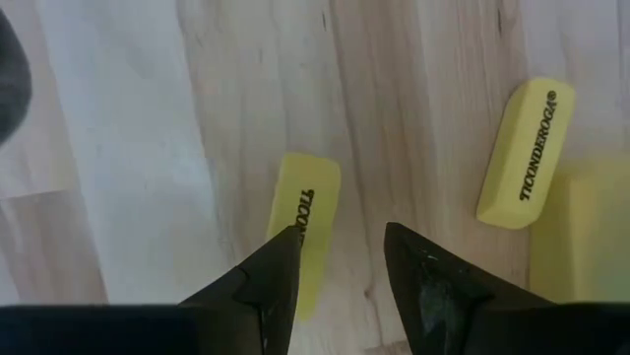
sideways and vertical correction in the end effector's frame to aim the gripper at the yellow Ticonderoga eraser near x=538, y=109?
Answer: 3.0 in right, then 1.5 in up
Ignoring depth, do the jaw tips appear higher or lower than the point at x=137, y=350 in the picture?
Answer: higher
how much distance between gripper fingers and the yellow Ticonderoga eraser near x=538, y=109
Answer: 3.6 in
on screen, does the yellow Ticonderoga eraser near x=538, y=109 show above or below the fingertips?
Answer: above
